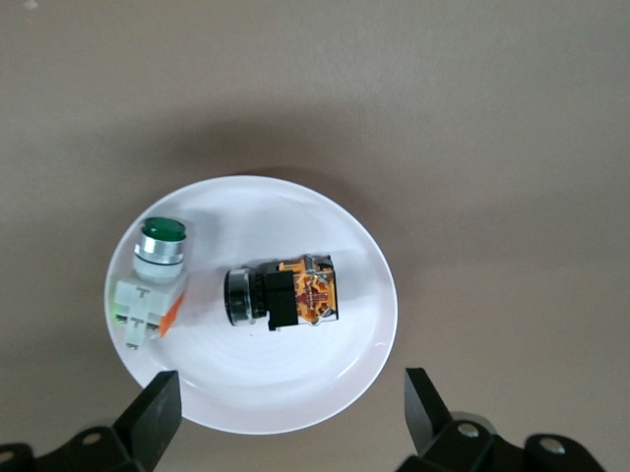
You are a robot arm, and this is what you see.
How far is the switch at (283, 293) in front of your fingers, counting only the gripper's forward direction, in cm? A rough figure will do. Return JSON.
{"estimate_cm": 7}
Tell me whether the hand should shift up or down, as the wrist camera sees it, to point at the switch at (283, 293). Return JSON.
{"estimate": "up"}
